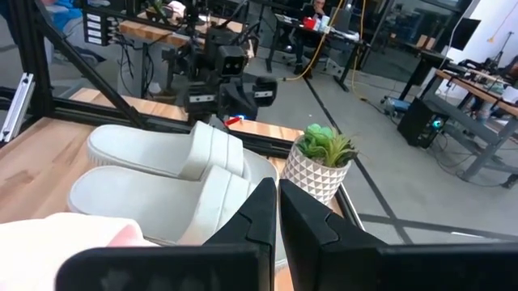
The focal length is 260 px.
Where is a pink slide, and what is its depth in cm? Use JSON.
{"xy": [40, 242], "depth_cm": 20.1}
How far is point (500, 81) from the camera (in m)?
2.799
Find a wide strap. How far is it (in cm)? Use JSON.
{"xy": [216, 148], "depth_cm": 34.2}
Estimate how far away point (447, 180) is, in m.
2.740
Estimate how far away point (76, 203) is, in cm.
25.6
